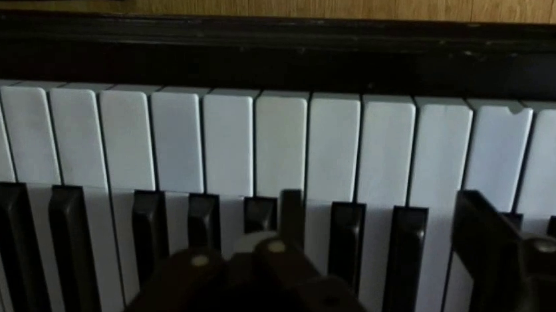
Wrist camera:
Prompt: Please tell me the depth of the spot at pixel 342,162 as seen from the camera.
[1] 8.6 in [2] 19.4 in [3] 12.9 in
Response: 1

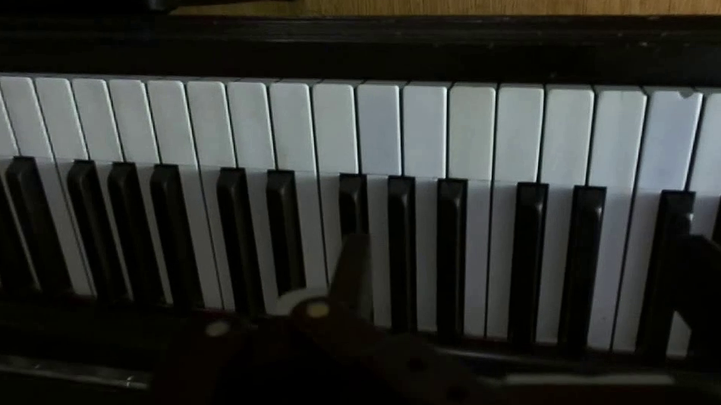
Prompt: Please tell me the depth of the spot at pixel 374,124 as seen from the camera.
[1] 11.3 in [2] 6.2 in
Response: 1

